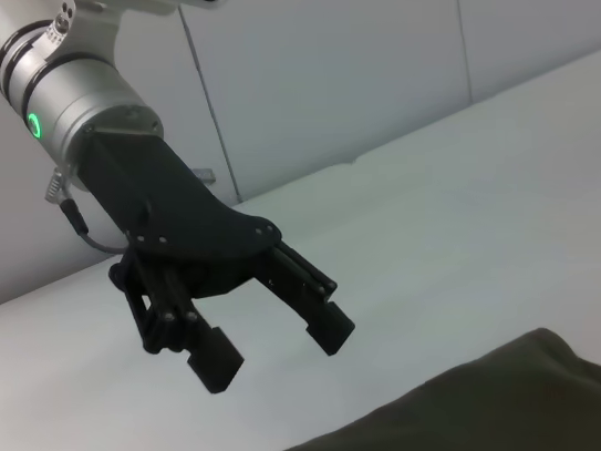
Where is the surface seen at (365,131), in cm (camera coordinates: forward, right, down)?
(95.3, 9.2, -13.3)

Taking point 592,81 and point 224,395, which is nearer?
point 224,395

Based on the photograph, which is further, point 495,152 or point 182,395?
point 495,152

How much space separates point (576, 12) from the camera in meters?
1.045

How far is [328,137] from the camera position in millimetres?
931

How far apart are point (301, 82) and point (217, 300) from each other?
1.216 ft

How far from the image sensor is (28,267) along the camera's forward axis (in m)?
0.812

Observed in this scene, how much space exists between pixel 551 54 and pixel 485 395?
2.519 feet

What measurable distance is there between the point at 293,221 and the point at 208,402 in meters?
0.313

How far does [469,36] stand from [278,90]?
0.305 metres

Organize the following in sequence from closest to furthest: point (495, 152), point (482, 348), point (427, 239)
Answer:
point (482, 348), point (427, 239), point (495, 152)

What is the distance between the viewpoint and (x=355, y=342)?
20.33 inches

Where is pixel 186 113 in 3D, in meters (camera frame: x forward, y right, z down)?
(0.842, -0.143, -0.140)

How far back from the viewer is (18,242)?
0.800m

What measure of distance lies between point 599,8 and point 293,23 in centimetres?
51.4

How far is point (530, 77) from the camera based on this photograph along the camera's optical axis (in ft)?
3.420

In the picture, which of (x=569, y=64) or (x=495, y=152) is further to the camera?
(x=569, y=64)

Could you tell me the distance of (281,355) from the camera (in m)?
0.530

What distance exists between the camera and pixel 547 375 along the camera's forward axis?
432 mm

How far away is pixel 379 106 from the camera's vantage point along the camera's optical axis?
95.1cm

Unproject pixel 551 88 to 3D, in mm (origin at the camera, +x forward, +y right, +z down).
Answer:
(962, 354, -194)

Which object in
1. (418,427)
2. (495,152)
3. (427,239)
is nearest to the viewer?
(418,427)

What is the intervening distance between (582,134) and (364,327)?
41.0 centimetres
